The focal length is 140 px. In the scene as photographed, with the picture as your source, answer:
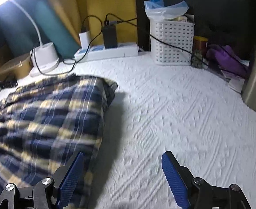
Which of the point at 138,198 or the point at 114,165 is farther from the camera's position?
the point at 114,165

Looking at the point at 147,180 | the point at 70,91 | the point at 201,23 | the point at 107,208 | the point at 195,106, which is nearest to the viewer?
the point at 107,208

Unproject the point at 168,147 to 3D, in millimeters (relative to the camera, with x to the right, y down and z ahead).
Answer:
(52, 54, 162)

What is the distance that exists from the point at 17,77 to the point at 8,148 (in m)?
0.33

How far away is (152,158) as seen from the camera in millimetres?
153

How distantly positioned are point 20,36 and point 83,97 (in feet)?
1.45

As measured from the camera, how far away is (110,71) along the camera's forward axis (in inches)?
12.53

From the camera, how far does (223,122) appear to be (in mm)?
183

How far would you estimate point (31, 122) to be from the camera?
15.4 cm

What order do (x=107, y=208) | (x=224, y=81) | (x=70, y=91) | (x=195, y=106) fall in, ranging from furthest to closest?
(x=224, y=81) → (x=195, y=106) → (x=70, y=91) → (x=107, y=208)

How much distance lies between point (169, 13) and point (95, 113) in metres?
0.26

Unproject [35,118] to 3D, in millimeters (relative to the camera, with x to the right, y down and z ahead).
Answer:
(-129, 17, 158)

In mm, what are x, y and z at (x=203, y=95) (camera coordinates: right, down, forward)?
(144, -20, 234)

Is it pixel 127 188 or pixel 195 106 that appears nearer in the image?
pixel 127 188

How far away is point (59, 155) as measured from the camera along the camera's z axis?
131mm

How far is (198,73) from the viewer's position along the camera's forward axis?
293 millimetres

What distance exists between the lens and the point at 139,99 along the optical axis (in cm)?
23.5

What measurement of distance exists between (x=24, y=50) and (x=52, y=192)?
55.4cm

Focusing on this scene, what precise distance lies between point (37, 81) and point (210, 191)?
275 mm

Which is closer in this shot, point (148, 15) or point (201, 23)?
point (148, 15)

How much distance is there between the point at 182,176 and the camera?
74 mm

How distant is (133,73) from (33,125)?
0.751 ft

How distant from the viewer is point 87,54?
371 millimetres
